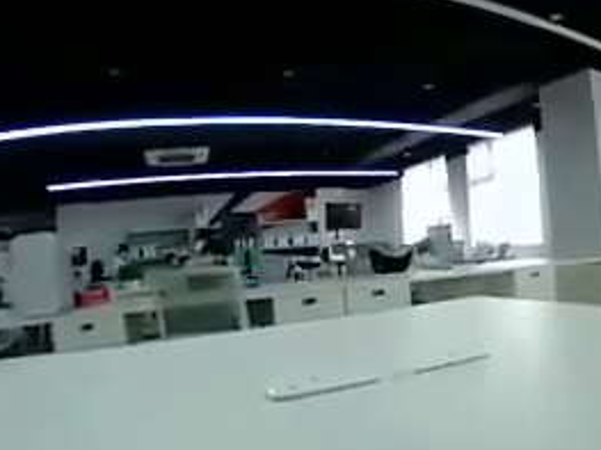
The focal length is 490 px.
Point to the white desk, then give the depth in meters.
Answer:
(490, 421), 0.360 meters

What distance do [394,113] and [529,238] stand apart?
2.219m

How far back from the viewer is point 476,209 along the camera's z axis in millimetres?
5856

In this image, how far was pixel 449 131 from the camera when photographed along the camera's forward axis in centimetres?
572.8

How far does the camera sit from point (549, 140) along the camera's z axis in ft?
14.539

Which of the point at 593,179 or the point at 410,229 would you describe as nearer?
the point at 593,179

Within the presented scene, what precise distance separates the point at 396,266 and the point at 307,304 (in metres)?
1.166

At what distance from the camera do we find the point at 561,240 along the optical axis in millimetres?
4299

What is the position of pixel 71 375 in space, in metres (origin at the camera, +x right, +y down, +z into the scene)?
(-0.411, 0.228, 0.731)

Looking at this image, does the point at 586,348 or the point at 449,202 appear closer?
the point at 586,348

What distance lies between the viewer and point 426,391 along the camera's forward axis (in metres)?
0.472

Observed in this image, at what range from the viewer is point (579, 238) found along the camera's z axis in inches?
159.07

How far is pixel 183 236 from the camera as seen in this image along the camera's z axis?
21.920 ft

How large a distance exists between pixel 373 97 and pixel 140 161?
3.245 meters

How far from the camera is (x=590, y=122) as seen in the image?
12.761ft

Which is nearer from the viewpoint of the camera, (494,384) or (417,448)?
(417,448)

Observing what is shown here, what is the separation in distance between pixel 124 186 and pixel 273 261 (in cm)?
246.8

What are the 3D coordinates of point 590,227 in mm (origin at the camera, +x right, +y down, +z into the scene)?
(2669, -23, 3897)
